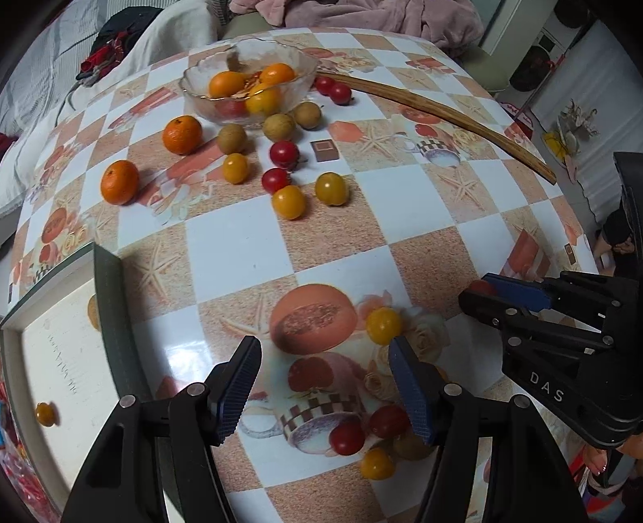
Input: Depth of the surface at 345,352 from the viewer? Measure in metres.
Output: 0.141
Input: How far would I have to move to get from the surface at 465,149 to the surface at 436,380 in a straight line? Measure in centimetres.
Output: 24.5
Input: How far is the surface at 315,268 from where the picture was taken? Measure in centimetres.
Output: 15.8
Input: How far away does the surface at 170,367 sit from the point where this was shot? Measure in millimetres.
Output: 127
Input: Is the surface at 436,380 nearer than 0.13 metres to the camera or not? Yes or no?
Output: yes
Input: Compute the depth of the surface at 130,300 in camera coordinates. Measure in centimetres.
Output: 13.9
